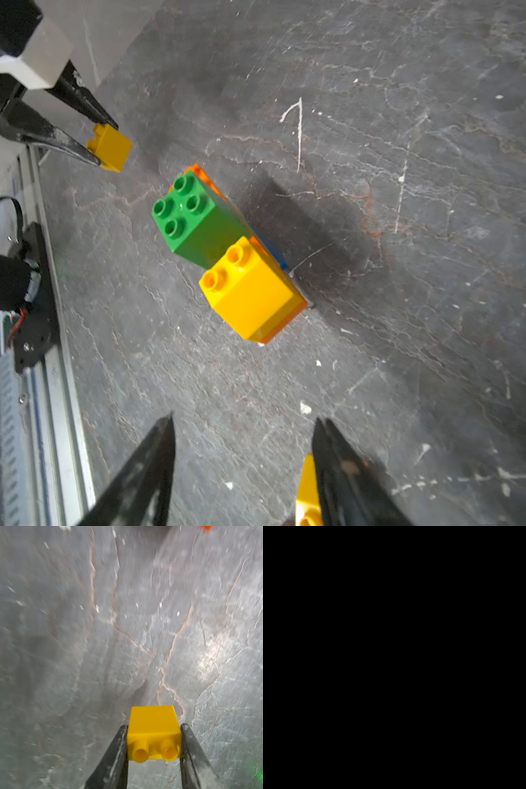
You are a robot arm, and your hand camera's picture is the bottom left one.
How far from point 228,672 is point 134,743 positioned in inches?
4.53

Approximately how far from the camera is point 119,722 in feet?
0.514

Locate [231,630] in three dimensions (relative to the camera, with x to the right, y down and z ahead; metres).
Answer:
(0.098, -0.025, 0.130)

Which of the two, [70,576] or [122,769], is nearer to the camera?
[122,769]

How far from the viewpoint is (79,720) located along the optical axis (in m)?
0.161

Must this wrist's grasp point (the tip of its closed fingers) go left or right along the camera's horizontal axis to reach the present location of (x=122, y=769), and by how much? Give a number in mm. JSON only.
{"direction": "left", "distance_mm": 19}

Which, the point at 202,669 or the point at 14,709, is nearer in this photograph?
the point at 202,669

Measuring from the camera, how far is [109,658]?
14.7cm

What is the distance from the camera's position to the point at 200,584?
0.127m

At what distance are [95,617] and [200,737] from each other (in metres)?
0.156

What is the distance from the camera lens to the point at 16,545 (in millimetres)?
140

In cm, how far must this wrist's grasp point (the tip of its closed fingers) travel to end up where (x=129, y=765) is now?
9.2

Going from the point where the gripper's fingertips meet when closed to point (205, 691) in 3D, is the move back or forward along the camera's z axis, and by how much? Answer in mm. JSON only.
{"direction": "forward", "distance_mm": 46}

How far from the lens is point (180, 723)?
0.150 meters

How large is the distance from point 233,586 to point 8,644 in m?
0.217

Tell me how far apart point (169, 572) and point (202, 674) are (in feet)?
0.316

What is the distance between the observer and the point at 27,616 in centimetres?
14.9

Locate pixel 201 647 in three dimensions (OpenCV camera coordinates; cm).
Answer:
(6.9, -0.9, 13.6)

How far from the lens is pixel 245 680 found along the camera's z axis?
0.136m

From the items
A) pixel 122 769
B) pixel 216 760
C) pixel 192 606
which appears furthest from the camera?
pixel 216 760

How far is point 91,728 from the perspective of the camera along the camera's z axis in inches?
6.33

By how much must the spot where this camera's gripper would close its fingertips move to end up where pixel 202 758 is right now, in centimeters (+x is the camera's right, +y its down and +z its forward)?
(1.6, -0.5, -3.3)

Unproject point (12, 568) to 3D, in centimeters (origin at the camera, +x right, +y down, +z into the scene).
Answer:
(-10.3, -7.3, 14.4)

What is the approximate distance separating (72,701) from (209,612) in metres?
0.157

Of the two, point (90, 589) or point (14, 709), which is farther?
point (14, 709)

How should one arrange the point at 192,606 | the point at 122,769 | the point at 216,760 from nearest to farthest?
the point at 122,769, the point at 192,606, the point at 216,760

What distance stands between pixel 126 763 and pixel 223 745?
0.409 feet
